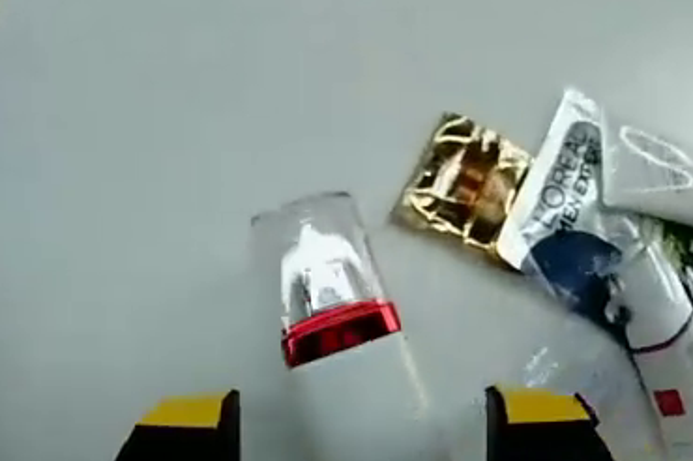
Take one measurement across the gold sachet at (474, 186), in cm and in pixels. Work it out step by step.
Real size ≈ 4.6 cm
Endpoints: (418, 164), (514, 202)
Apparent size = √((514 − 418)² + (202 − 164)²) = 103 px
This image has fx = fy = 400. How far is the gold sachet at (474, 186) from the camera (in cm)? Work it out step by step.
Depth = focal length × real size / apparent size = 400 × 4.6 / 103 = 17.9 cm
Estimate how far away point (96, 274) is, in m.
0.150
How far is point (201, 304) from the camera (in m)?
0.148
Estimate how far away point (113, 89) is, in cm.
18.5
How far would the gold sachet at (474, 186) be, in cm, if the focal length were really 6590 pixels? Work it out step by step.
Depth = focal length × real size / apparent size = 6590 × 4.6 / 103 = 294.3 cm
